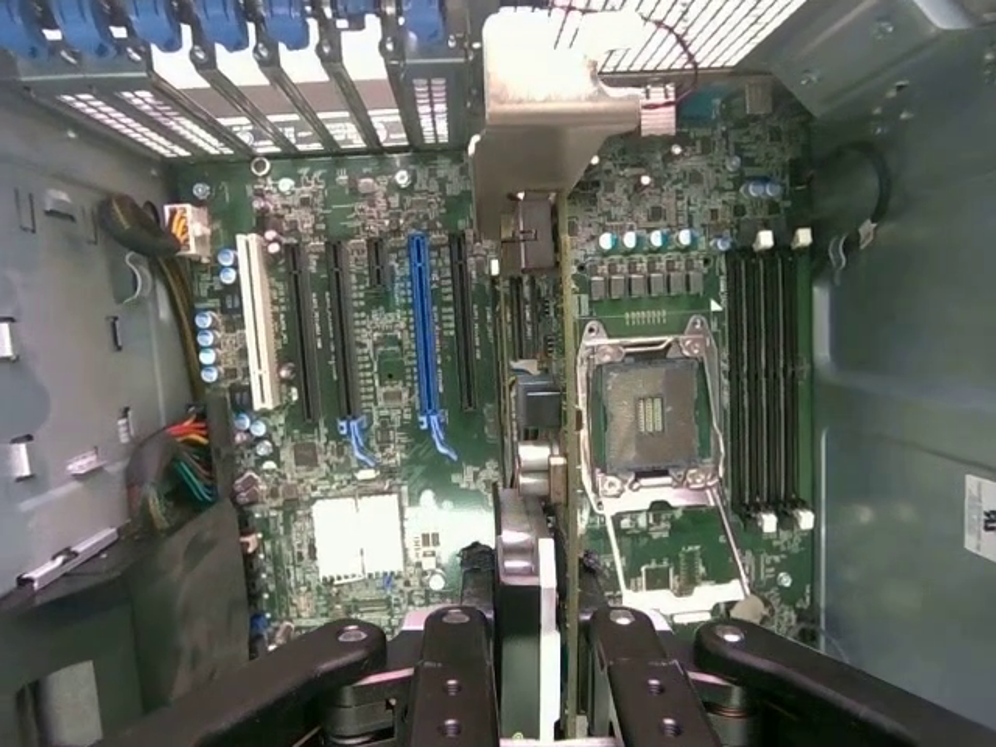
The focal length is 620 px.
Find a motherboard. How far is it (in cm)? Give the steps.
Pixel: (392, 366)
Edges: (208, 381), (806, 356)
Span in pixels = √((806 − 208)² + (381 − 356)²) = 599 px
Actual span ≈ 31.4 cm
Depth = focal length × actual span ÷ span in pixels = 620 × 31.4 ÷ 599 = 32.5 cm
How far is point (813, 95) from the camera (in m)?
0.258
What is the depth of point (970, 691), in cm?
23.1
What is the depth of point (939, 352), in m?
0.239
